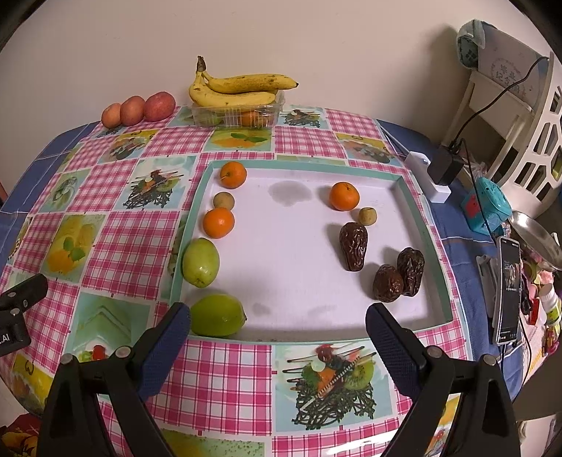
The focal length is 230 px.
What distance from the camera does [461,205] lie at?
34.2 cm

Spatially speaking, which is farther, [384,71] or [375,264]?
[384,71]

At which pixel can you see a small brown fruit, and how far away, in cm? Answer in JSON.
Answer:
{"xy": [223, 200], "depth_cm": 26.1}

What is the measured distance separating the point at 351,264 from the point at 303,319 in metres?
0.08

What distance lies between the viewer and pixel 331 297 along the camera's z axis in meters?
0.22

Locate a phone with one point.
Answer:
[508,295]

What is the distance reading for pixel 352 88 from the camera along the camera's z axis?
0.47 metres

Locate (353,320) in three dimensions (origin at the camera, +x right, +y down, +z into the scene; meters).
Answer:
(0.074, 0.091, 0.205)

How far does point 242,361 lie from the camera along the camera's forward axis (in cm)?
17.5

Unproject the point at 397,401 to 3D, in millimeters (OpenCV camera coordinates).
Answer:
(117, 166, 150)

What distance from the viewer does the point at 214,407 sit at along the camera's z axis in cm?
14.1

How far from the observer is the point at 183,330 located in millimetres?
92

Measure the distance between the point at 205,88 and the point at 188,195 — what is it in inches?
9.66

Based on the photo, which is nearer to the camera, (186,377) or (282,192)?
(186,377)

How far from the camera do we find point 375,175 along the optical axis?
31.4cm

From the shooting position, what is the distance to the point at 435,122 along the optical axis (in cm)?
49.6

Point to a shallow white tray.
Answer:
(300, 337)

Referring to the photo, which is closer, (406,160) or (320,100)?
(406,160)

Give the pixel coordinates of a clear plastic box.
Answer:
(237, 113)

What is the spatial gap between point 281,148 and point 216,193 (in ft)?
0.47

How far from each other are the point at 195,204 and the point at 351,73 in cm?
48.1
